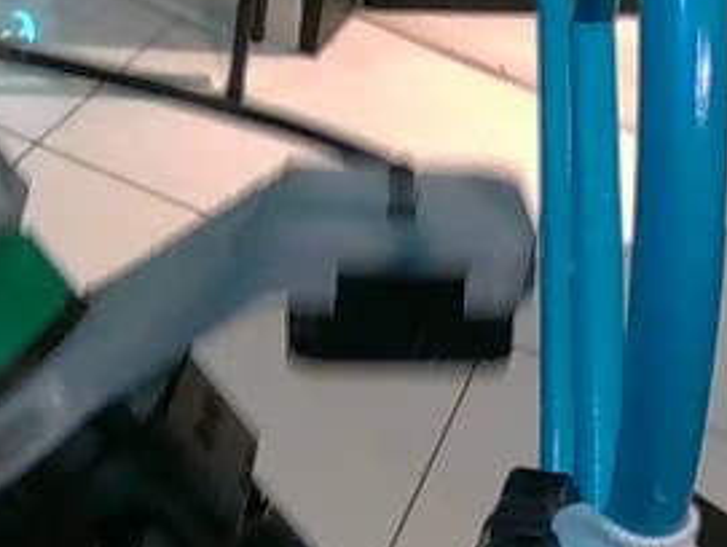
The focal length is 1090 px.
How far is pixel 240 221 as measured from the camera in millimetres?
204

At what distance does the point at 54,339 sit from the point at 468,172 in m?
0.087

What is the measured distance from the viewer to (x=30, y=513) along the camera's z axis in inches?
8.87

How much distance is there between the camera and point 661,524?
70 millimetres

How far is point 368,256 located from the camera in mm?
195

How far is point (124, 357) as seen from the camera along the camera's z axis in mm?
214

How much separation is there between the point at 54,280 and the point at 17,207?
16mm

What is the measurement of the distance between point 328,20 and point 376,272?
3.834 ft

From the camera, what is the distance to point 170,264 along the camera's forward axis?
0.212 metres

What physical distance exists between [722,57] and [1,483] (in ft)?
0.613

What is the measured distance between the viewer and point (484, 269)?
0.644ft

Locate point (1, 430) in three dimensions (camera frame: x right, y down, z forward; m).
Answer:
(-0.069, 0.031, 0.215)

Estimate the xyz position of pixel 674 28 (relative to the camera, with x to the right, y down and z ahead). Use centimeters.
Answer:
(1.8, -1.4, 6.2)

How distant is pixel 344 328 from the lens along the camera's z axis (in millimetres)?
203

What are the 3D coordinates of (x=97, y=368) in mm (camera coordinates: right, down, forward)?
(-51, 19, 215)

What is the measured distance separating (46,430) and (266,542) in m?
0.062

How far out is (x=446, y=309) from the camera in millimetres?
200
